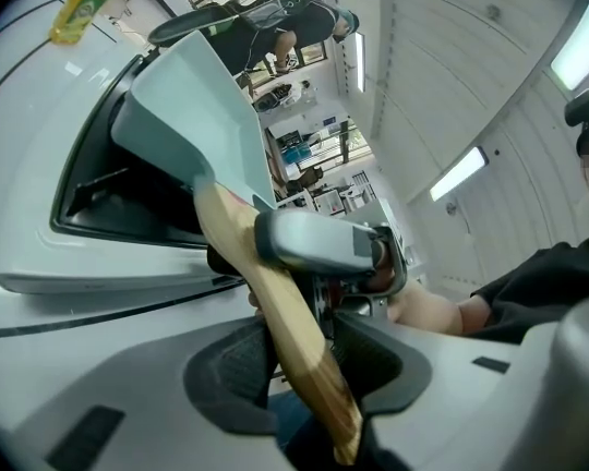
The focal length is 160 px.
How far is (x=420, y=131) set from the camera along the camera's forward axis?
192.3 centimetres

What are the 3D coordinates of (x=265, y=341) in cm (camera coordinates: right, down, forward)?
(-1.6, 5.7, 7.9)

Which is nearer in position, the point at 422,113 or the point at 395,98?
the point at 422,113

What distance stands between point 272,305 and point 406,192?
4.15 m

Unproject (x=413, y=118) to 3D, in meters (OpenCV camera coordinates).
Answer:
(1.880, -1.896, 1.910)

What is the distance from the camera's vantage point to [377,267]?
0.13m

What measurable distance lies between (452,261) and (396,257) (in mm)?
3591

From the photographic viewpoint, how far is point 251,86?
205.7 cm

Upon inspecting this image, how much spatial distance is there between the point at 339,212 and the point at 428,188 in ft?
5.34

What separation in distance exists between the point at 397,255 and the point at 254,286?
123 millimetres

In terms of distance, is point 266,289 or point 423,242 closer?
point 266,289

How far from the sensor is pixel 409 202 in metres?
3.09

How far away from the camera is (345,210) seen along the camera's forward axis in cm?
261.3

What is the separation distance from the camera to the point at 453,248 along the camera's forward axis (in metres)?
2.18

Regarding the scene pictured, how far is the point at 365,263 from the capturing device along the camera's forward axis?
0.10 meters

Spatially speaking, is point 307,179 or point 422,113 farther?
point 307,179

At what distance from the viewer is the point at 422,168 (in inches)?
90.01
